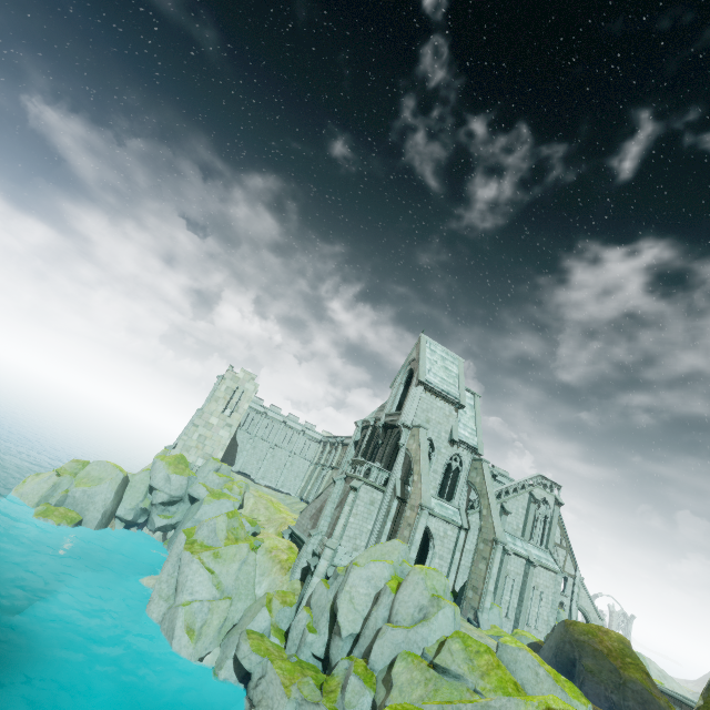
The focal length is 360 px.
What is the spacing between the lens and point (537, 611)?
31734 mm

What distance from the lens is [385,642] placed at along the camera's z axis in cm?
1712

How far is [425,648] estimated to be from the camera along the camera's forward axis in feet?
52.7

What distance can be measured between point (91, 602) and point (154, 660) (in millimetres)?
7173

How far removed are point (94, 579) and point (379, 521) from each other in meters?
22.5

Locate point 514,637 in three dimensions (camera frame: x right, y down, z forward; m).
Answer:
(11.22, 19.91, 25.03)

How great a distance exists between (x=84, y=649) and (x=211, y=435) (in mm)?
25795

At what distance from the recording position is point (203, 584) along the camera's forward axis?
23.4 m

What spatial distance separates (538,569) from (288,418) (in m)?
42.3

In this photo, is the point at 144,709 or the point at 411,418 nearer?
the point at 144,709

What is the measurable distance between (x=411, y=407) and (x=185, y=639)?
21.8m

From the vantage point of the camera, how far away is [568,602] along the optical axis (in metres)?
38.4

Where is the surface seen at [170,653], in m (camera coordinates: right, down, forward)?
(-11.03, 17.86, 21.20)

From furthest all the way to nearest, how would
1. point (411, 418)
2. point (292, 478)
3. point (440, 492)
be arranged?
point (292, 478) > point (440, 492) > point (411, 418)

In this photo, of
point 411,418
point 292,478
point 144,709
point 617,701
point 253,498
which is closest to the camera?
point 617,701

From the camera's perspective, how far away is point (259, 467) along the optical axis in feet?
193

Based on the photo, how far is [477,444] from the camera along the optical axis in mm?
32812

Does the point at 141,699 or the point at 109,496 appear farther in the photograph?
the point at 109,496

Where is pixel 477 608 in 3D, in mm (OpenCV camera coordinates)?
(8525, 17628, 24688)

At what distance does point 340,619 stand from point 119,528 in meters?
29.9

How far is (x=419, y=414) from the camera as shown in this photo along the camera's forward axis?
31328mm

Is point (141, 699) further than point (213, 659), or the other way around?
point (213, 659)

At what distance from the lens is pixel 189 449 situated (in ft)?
143
